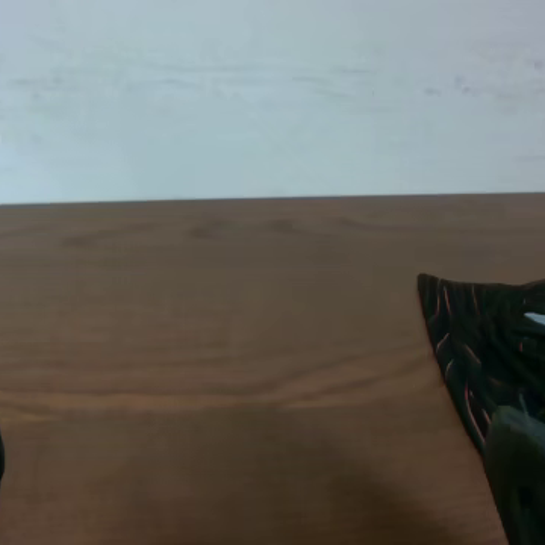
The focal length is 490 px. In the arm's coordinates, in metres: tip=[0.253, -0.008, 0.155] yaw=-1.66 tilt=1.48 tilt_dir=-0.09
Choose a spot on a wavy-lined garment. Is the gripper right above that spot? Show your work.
Wavy-lined garment: at (541, 353)
Spot straight below the gripper: below the picture
Offset right in the picture ≈ 0.215 m
Offset up in the picture ≈ 0.214 m
Picture right, in the arm's axes = (cos(yaw), sin(yaw)) = (cos(-1.66), sin(-1.66)) = (-0.089, -0.996)
Picture up, in the arm's axes = (-sin(yaw), cos(yaw)) = (0.996, -0.089)
Move = offset right × picture right + offset up × picture up = 0.215 × (-0.089, -0.996) + 0.214 × (0.996, -0.089) = (0.194, -0.233) m
Target = tip + move = (0.253, -0.008) + (0.194, -0.233) = (0.447, -0.241) m
Length of the move = √(0.194² + (-0.233)²) = 0.303 m
Lined up (within 0.02 m)? 0.303 ≥ 0.02, so no
